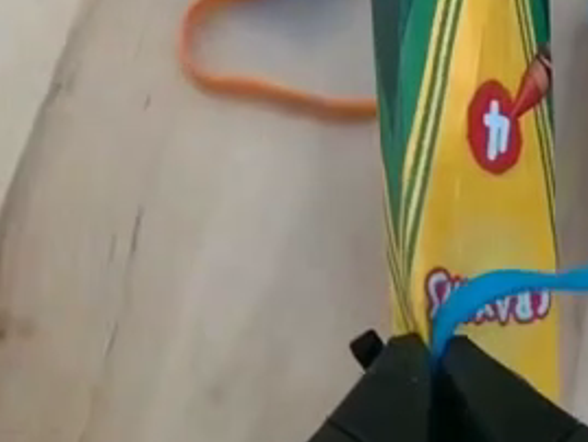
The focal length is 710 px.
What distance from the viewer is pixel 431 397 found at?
84 mm

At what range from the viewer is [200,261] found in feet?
0.55

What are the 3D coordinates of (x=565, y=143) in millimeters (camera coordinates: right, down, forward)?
(69, -20, 175)

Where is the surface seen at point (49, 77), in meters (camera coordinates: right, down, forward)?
(-0.059, -0.035, 0.181)

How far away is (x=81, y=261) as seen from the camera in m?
0.17

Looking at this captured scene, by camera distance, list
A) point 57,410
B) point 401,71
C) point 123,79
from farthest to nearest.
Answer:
point 123,79 → point 57,410 → point 401,71

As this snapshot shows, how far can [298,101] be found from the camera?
0.586ft

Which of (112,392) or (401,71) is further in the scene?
(112,392)

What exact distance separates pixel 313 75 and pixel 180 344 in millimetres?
74

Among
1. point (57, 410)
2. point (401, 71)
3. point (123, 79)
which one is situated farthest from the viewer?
point (123, 79)

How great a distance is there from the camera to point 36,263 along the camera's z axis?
167 millimetres

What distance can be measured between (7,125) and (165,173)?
40 mm

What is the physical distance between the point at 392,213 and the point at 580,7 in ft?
0.37

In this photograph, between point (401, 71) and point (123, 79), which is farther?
point (123, 79)

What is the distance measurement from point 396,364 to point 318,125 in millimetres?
96

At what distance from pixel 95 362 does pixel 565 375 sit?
107 millimetres

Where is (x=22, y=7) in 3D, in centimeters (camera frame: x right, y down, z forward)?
(-6.7, -5.3, 18.7)

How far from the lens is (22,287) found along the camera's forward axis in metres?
0.17

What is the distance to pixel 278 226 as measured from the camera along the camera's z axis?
169mm

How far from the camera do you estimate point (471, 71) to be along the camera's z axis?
113 millimetres

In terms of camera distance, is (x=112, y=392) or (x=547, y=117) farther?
(x=112, y=392)

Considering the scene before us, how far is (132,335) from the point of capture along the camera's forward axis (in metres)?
0.16
